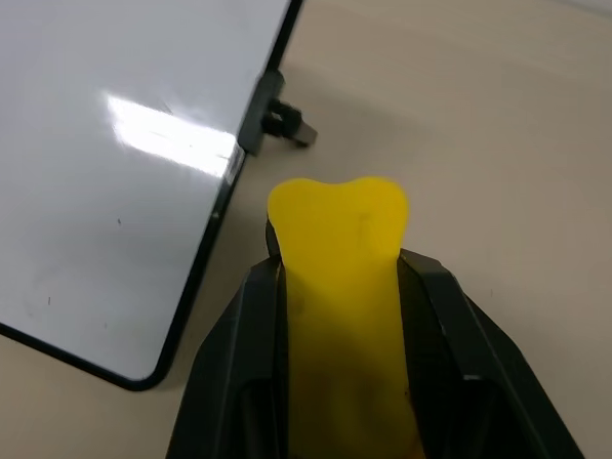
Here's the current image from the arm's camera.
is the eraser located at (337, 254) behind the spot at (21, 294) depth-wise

No.

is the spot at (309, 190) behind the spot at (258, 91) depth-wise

No.

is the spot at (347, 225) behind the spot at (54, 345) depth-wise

No.

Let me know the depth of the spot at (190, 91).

160mm.

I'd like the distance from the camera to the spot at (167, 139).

161mm.

